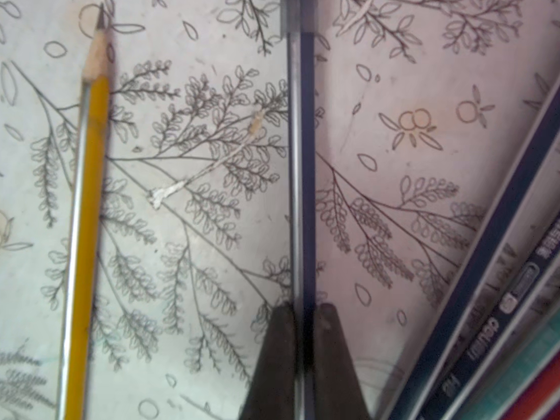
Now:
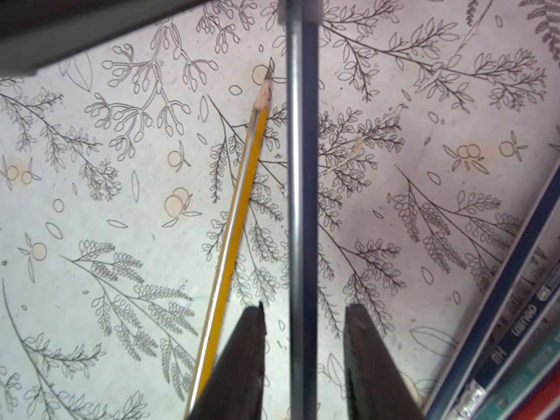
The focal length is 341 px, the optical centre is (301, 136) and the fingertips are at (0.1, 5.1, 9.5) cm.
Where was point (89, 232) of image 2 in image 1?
out of view
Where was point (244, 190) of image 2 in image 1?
[87, 204]
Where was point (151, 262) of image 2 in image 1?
out of view
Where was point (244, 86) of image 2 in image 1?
[69, 41]
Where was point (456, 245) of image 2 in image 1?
[400, 251]
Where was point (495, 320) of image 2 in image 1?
[451, 339]
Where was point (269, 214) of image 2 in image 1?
[135, 236]
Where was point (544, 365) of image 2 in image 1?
[511, 392]
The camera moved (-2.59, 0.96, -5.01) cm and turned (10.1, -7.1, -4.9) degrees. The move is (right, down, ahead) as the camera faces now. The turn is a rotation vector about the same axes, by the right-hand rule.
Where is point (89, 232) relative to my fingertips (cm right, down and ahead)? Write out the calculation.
Match in image 1: out of view, so can't triangulate
Depth by eye: about 16.5 cm
Right of the camera: about -10.3 cm
Down from the camera: about 4.4 cm
Offset = (right, down, depth) - fingertips = (-10.3, 4.4, 16.5) - (0.1, 5.1, 9.5) = (-10.4, -0.7, 7.0) cm
Between the fingers? no
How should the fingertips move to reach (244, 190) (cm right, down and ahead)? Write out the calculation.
Match in image 1: (87, 204)
Lens distortion: small
Without the rotation = (87, 204) rotated by (-10.1, 7.1, 4.9) degrees = (127, 246)
Parallax in x = 127 - 244 = -117 px
Pixels from centre = 127 - 301 = -174 px
Depth = (focal length * move right - pixels from centre * move ahead) / parallax = (341 * (-2.59) - (-174) * (-5.01)) / (-117) = (-883.19 - 871.74) / (-117) = -1754.93 / (-117) = 15.0 cm
Right of the camera: about -2.5 cm
Down from the camera: about 2.2 cm
Offset = (right, down, depth) - fingertips = (-2.5, 2.2, 15.0) - (0.1, 5.1, 9.5) = (-2.6, -2.9, 5.5) cm
Between the fingers? no
